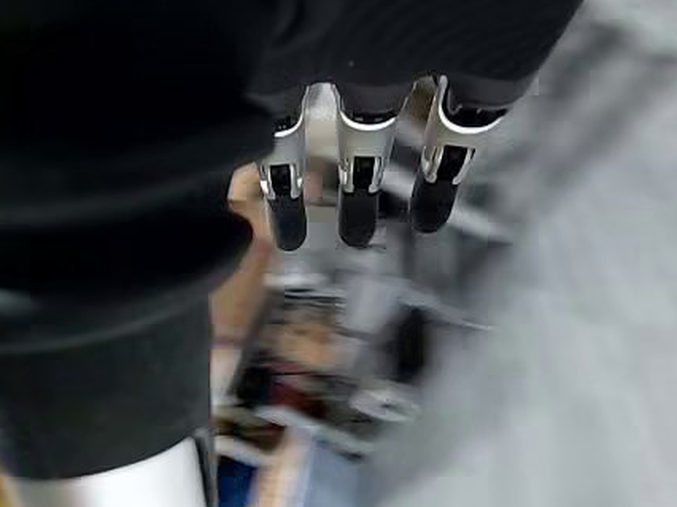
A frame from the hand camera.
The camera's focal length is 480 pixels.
Input: Find the real distance, not the image one, between the spot at x=386, y=67 and the spot at x=86, y=382. (in m) No need to be exact. Tell me briefly.
Output: 0.06m or so.
Input: what is distance of the spot at x=506, y=42 to the camera
(in m) No need to be exact. Tell me briefly.
Output: Depth: 0.07m.
Input: How far away from the viewer does the spot at x=30, y=226 sit in m? No need to be exact. Tell me briefly.
Output: Around 0.05m.
Input: Find the distance between the spot at x=299, y=116 and the spot at x=30, y=226. (in m) No need to be exact. Tell me briefly.
Output: ~0.08m
Input: What's the range from the camera to the spot at x=137, y=452 in m? No need to be exact. Tell me briefly.
Output: Somewhere near 0.07m.
Input: Could you estimate how far the spot at x=145, y=476 is from the camera in m? No need to be exact. Tell me briefly.
Output: Roughly 0.07m from the viewpoint.
